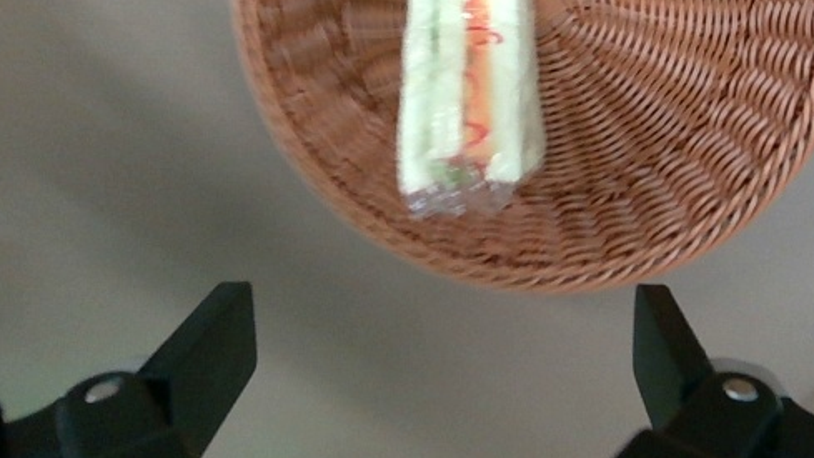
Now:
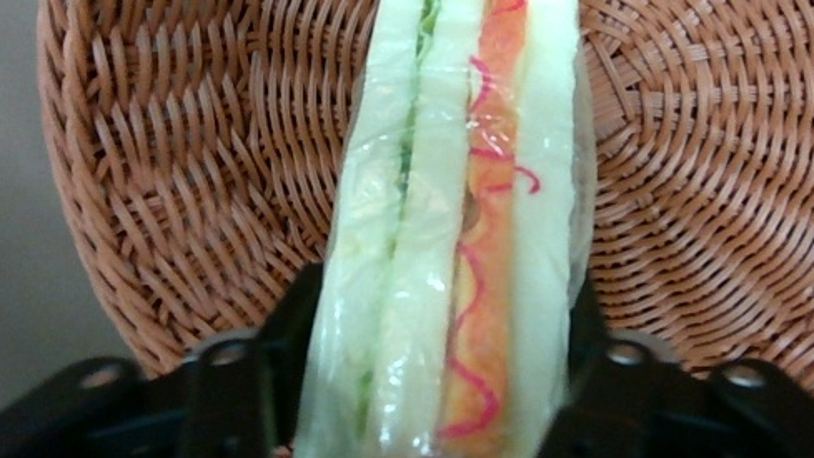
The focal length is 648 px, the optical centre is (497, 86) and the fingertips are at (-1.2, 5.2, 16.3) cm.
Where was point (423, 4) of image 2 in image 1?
out of view
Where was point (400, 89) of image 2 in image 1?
[427, 3]
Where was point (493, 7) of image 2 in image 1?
out of view
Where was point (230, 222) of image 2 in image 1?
[345, 106]
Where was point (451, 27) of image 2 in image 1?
out of view
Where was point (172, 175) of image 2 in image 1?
[310, 80]
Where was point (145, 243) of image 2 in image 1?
[302, 118]
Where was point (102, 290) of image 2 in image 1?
[283, 145]
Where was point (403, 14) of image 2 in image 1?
out of view
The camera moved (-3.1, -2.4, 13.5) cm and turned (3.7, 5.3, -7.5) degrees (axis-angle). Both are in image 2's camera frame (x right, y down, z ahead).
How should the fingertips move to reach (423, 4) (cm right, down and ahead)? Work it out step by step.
Same point in image 1: out of view, so can't triangulate
Depth by eye ≈ 15.7 cm
Right of the camera = (x - centre x) · depth / focal length = (423 - 497) · 15.7 / 648 = -1.8 cm
Down from the camera = (y - centre y) · depth / focal length = (4 - 86) · 15.7 / 648 = -2.0 cm
From the fingertips = (right, down, depth) - fingertips = (-1.8, -2.0, 15.7) - (-1.2, 5.2, 16.3) = (-0.6, -7.2, -0.6) cm
Between the fingers? no
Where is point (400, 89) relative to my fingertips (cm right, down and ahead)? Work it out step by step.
Same point in image 1: (427, 3)
Lens distortion: small
Without the rotation = (427, 3) rotated by (-3.7, -5.3, 7.5) degrees = (375, 32)
Shift in y = 32 - 89 = -57 px
Pixels from centre = 32 - 86 = -54 px
Depth = (focal length · move down - pixels from centre · move ahead) / shift = (648 · (-2.4) - (-54) · 13.5) / (-57) = (-1555.2 - (-729)) / (-57) = -826.2 / (-57) = 14.5 cm
Right of the camera = (x - centre x) · depth / focal length = (400 - 497) · 14.5 / 648 = -2.2 cm
Down from the camera = (y - centre y) · depth / focal length = (89 - 86) · 14.5 / 648 = 0.1 cm
From the fingertips = (right, down, depth) - fingertips = (-2.2, 0.1, 14.5) - (-1.2, 5.2, 16.3) = (-1.0, -5.1, -1.8) cm
Between the fingers? no
